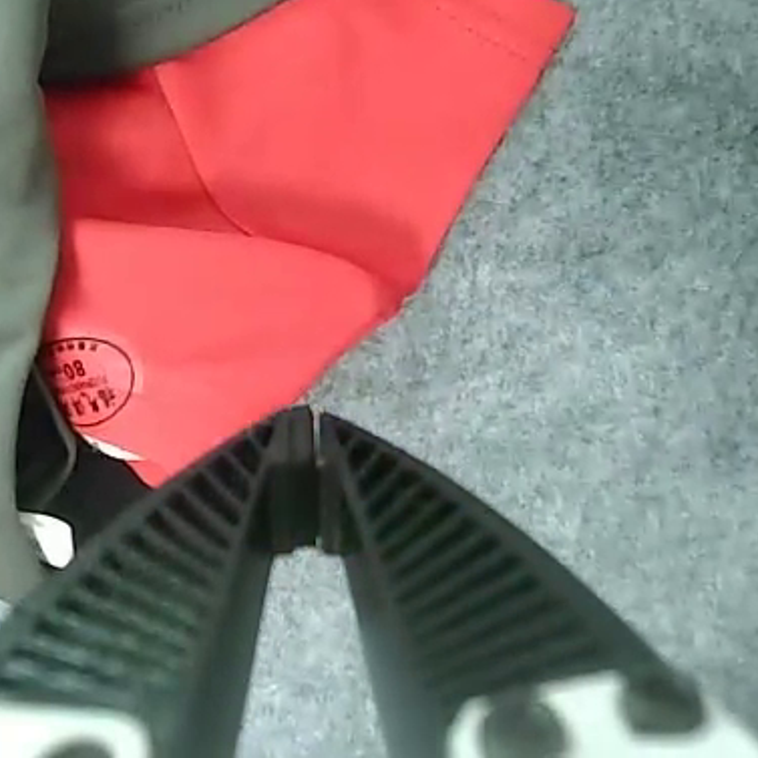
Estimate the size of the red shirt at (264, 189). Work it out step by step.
Physical size ≈ 15.2 cm
Opposite edges: (44, 324), (566, 6)
Size in pixels = √((566 − 44)² + (324 − 6)²) = 611 px
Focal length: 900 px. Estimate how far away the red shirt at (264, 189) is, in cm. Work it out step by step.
Depth = focal length × physical size / size in pixels = 900 × 15.2 / 611 = 22.4 cm
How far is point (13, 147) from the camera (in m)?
0.193
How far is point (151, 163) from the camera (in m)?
0.225
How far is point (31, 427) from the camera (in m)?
0.213
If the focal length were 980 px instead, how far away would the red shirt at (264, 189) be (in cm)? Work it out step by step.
Depth = focal length × physical size / size in pixels = 980 × 15.2 / 611 = 24.4 cm
